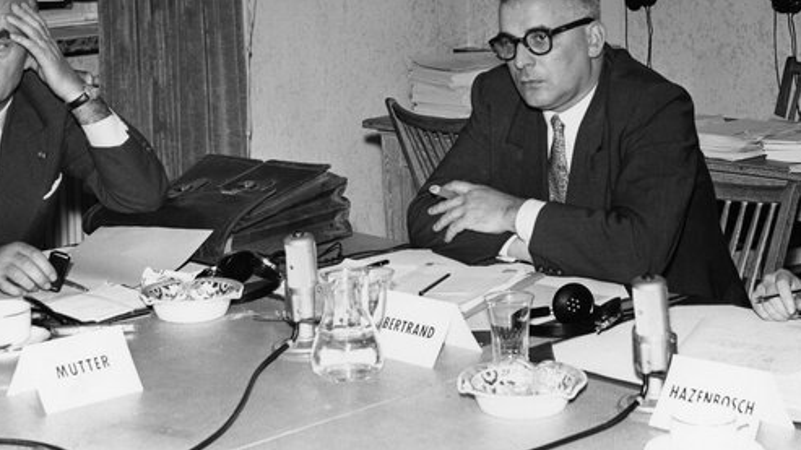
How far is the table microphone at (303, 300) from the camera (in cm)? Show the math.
Edges: (300, 232), (302, 353)
True span parallel to the image plane ≈ 19.6 cm
Span in pixels = √((302 − 300)² + (353 − 232)²) = 121 px
Focal length ≈ 1490 px
Depth = focal length × true span ÷ span in pixels = 1490 × 19.6 ÷ 121 = 241.4 cm
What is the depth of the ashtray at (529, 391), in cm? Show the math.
Edges: (456, 388), (587, 384)
True span parallel to the image plane ≈ 18.0 cm
Span in pixels = √((587 − 456)² + (388 − 384)²) = 131 px
Depth = focal length × true span ÷ span in pixels = 1490 × 18.0 ÷ 131 = 204.7 cm
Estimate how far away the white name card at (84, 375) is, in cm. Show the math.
Edges: (7, 394), (136, 363)
True span parallel to the image plane ≈ 18.6 cm
Span in pixels = √((136 − 7)² + (394 − 363)²) = 133 px
Depth = focal length × true span ÷ span in pixels = 1490 × 18.6 ÷ 133 = 208.4 cm
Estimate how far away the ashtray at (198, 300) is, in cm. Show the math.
Edges: (141, 292), (242, 292)
True span parallel to the image plane ≈ 17.1 cm
Span in pixels = 242 − 141 = 101 px
Depth = focal length × true span ÷ span in pixels = 1490 × 17.1 ÷ 101 = 252.3 cm
